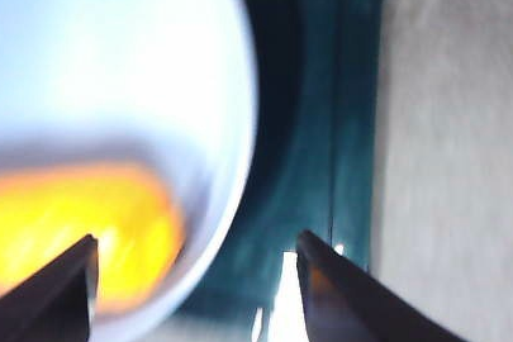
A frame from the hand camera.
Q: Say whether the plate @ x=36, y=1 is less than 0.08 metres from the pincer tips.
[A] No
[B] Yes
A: A
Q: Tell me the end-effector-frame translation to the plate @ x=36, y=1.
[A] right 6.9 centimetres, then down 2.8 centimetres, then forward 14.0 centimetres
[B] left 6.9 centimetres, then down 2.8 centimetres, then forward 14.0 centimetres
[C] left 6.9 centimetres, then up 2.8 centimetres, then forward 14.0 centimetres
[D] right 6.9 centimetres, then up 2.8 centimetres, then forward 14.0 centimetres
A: C
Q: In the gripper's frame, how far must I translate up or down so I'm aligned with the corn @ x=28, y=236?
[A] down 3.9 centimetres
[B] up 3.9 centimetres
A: A
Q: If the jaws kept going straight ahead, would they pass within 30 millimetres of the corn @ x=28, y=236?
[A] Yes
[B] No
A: B
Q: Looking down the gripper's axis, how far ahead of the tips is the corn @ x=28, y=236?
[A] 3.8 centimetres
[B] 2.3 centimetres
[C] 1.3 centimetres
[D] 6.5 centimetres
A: D
